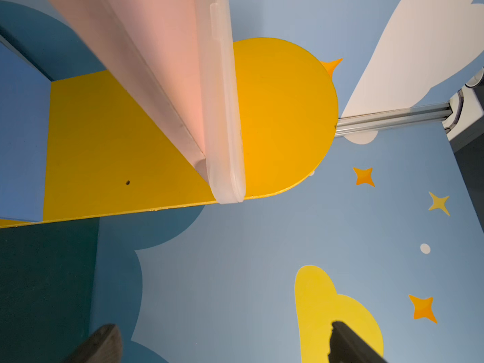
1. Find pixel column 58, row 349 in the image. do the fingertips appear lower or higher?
higher
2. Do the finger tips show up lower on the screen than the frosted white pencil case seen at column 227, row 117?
yes
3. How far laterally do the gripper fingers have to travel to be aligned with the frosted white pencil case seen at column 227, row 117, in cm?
right 0.1 centimetres
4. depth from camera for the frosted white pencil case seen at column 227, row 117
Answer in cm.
15.2 centimetres
